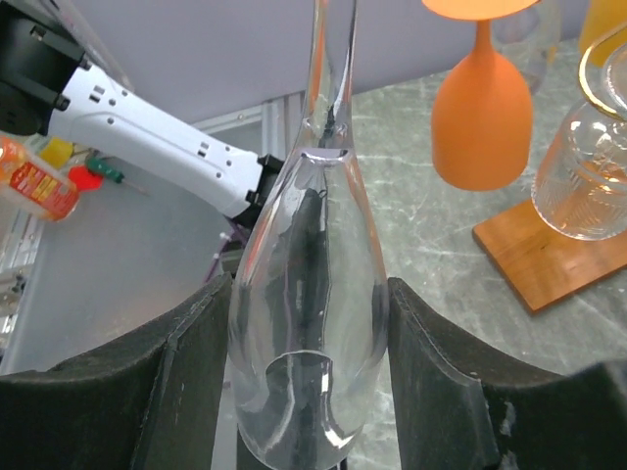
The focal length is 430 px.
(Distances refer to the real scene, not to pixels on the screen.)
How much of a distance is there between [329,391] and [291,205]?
0.057 meters

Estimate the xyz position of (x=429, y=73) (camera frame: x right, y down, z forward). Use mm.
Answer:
(193, -267, 696)

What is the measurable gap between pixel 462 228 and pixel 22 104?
47.6 centimetres

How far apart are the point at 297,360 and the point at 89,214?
2.407 ft

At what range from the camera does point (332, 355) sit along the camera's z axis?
0.396 ft

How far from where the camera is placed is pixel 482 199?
0.548 meters

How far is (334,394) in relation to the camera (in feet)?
0.414

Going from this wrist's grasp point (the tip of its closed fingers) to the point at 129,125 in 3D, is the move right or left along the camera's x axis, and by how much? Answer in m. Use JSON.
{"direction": "left", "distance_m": 0.167}

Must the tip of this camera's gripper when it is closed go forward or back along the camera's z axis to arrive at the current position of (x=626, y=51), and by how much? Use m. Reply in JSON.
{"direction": "forward", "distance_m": 0.047}

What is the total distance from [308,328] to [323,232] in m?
0.028

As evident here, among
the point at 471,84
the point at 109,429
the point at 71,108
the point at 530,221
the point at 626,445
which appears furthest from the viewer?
the point at 530,221

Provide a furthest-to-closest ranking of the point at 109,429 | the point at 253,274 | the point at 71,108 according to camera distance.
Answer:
the point at 71,108 → the point at 253,274 → the point at 109,429

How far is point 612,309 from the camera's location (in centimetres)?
44.1

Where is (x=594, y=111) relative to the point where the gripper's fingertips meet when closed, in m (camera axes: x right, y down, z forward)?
(0.144, -0.081, 0.061)

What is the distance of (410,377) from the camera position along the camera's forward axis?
9.9cm

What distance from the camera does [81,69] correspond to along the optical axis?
0.378 metres

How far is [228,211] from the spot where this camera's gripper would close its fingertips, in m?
0.337

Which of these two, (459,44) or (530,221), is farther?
(459,44)

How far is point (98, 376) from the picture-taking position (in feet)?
0.213

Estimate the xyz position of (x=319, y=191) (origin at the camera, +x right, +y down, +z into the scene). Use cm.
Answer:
(0.2, -1.1, 10.3)

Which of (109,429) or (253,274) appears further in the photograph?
(253,274)

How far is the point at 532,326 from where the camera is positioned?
1.498ft

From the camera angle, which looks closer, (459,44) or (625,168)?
(625,168)

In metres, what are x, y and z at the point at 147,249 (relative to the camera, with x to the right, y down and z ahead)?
(-0.258, 0.022, 0.668)

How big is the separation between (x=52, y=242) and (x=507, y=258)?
0.718m

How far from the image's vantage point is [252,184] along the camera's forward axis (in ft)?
1.492

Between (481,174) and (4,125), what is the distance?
0.410 metres
